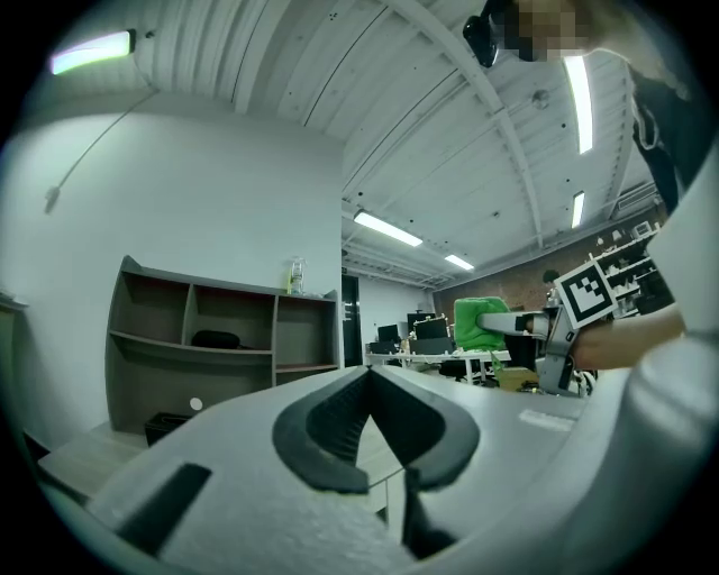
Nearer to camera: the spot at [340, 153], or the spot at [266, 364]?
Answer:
The spot at [266, 364]
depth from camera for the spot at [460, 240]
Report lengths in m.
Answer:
3.26 metres
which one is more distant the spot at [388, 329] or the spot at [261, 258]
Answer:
The spot at [388, 329]
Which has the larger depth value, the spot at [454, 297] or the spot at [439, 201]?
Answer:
The spot at [454, 297]
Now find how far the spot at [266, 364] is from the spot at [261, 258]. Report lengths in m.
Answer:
0.48 metres
